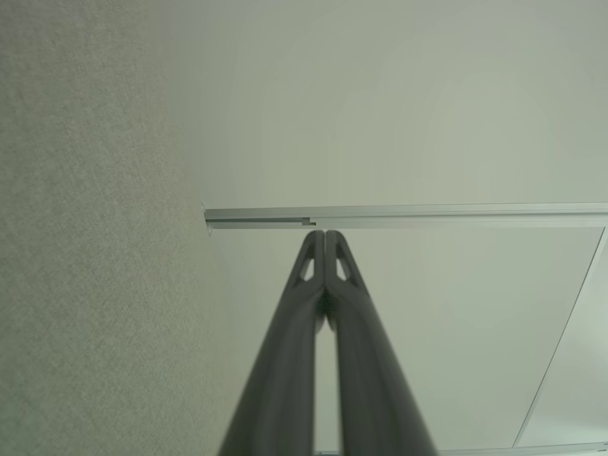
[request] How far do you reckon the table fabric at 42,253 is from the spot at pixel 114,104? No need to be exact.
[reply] 13 centimetres
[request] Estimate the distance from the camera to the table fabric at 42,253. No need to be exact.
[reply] 19 centimetres
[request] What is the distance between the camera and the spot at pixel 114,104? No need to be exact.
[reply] 25 centimetres
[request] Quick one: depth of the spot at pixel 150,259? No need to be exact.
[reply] 29 centimetres
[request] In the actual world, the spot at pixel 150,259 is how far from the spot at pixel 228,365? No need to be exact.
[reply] 26 centimetres
